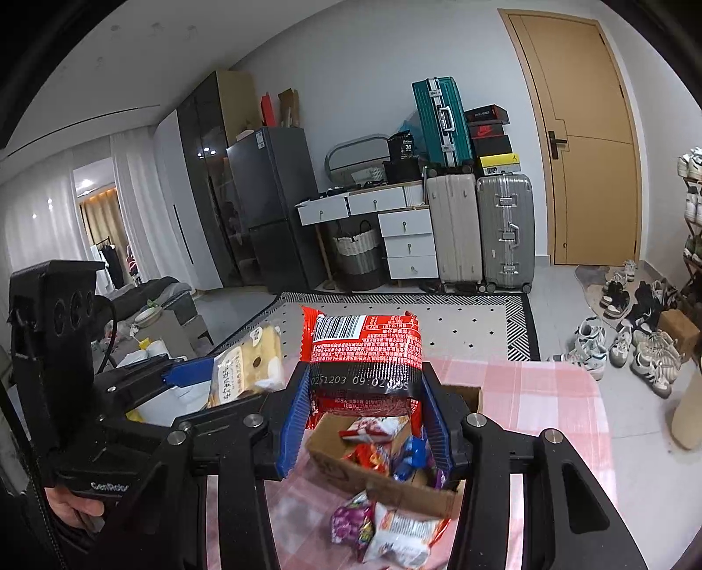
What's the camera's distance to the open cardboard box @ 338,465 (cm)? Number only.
31.1
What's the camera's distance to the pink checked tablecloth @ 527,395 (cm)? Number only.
44.8
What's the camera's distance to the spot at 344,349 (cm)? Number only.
11.9
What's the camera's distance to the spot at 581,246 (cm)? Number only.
188.0
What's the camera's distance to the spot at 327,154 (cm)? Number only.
238.5
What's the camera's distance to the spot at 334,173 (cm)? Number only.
242.5
